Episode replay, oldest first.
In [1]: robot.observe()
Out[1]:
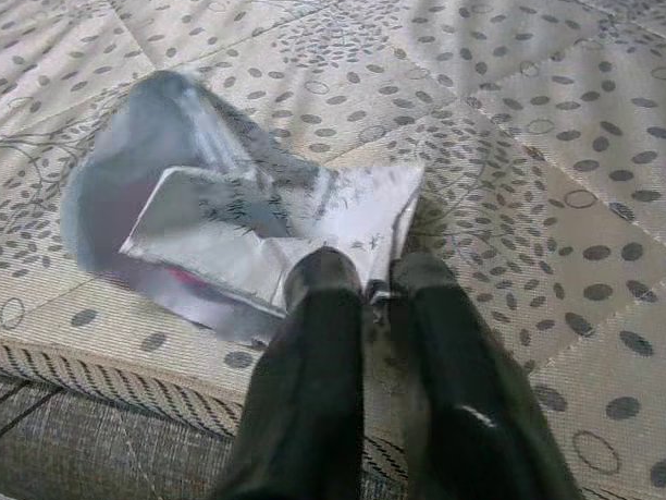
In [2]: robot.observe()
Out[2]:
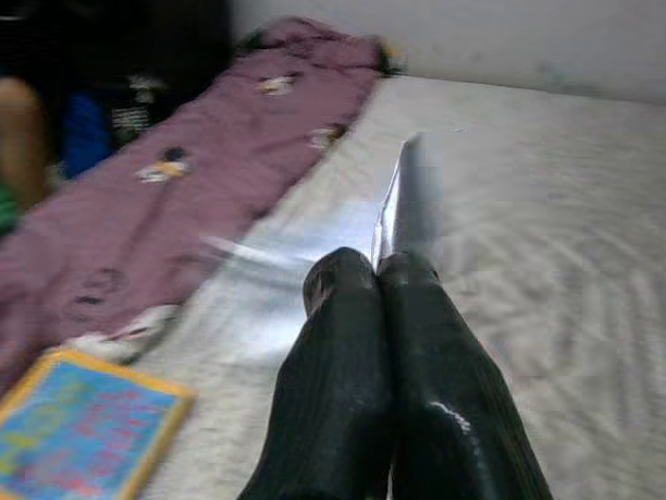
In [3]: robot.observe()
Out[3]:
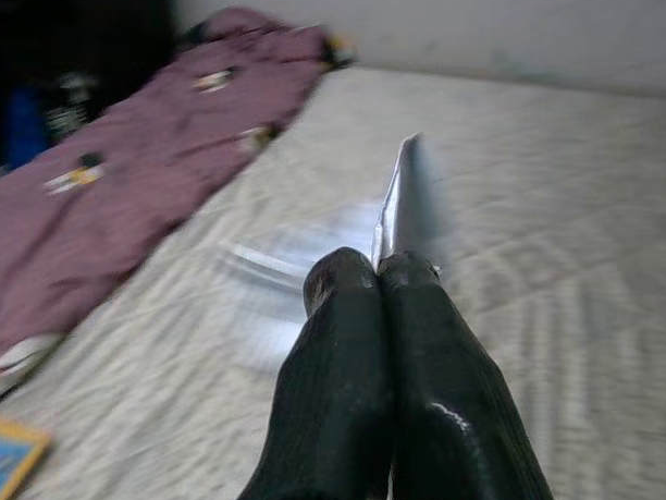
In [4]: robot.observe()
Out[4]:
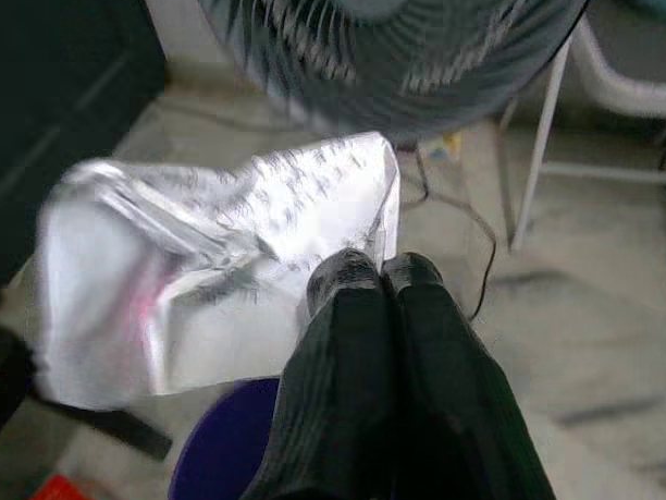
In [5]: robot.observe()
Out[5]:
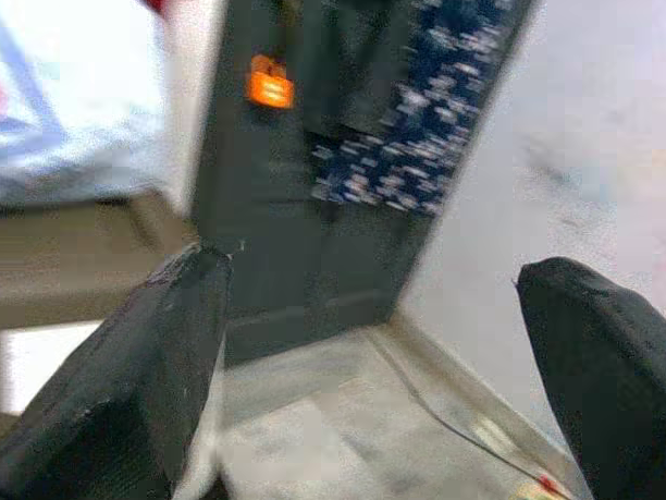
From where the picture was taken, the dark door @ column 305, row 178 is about 953 mm away.
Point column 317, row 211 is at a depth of 1023 mm.
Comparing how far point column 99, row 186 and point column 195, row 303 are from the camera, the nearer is point column 195, row 303.
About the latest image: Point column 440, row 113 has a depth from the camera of 991 mm.
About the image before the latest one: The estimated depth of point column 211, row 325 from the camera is 109 mm.
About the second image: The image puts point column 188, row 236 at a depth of 670 mm.
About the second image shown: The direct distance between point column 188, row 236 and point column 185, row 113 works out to 491 mm.
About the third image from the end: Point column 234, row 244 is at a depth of 669 mm.
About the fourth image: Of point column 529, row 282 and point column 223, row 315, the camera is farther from point column 529, row 282.
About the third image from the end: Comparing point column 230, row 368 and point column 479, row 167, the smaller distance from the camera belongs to point column 230, row 368.
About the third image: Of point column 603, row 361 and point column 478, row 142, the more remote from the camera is point column 478, row 142.
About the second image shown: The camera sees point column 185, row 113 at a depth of 1038 mm.
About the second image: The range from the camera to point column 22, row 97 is 1010 mm.
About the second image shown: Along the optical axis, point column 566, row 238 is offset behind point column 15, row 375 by 211 mm.
